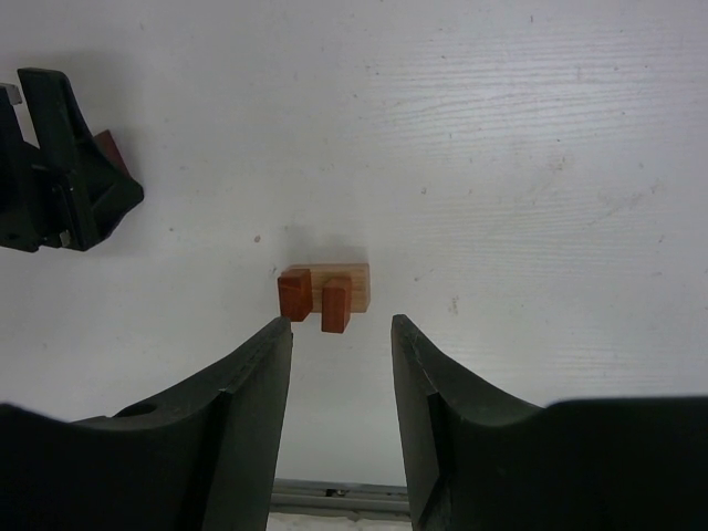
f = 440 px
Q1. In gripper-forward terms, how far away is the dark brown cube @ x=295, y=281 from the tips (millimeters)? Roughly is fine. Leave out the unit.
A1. 90

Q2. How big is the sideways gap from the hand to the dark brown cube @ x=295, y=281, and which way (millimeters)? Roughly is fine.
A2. left 32

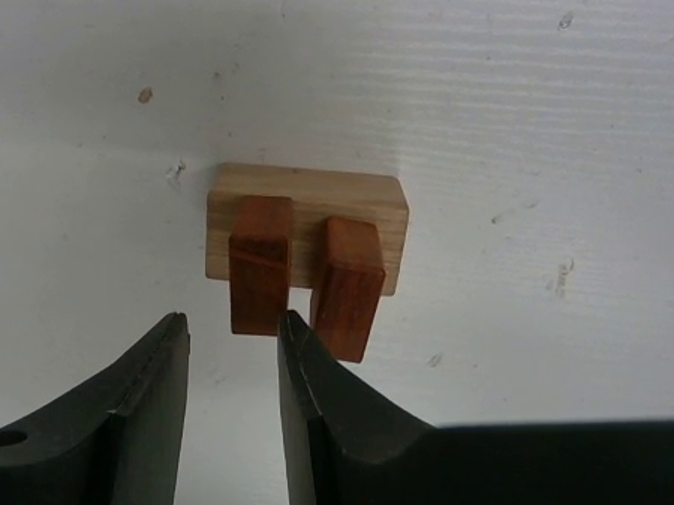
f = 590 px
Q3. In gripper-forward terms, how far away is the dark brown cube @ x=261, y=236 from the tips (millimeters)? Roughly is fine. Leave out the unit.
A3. 15

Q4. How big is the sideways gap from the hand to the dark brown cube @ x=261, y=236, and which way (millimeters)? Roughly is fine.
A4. right 7

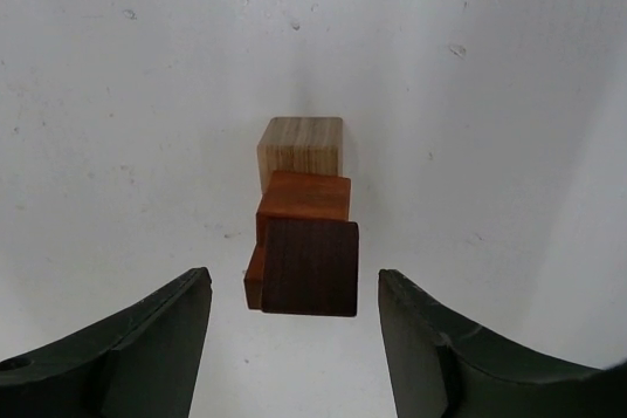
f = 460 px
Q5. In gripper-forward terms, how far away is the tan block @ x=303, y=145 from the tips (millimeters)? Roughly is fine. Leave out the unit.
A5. 45

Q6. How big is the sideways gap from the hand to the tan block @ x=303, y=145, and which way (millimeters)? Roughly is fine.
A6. right 4

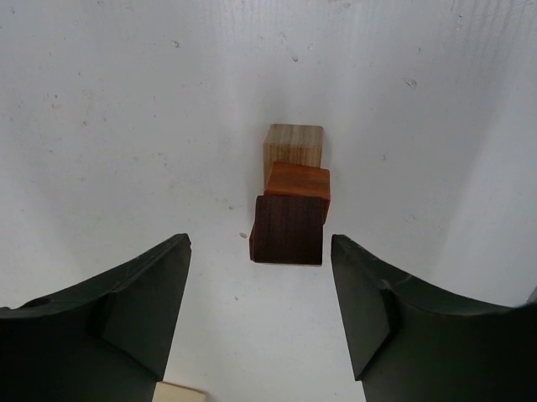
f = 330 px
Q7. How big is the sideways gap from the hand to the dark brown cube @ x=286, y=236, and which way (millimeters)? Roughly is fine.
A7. right 13

